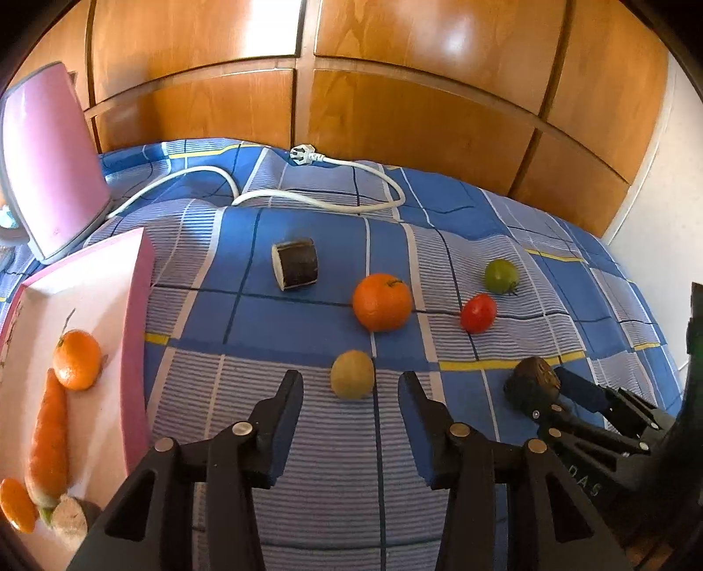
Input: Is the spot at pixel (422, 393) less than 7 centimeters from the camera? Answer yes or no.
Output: No
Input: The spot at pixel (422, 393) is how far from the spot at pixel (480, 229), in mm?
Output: Around 244 millimeters, point to point.
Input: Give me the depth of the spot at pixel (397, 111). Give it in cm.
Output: Estimated at 30.2 centimeters.
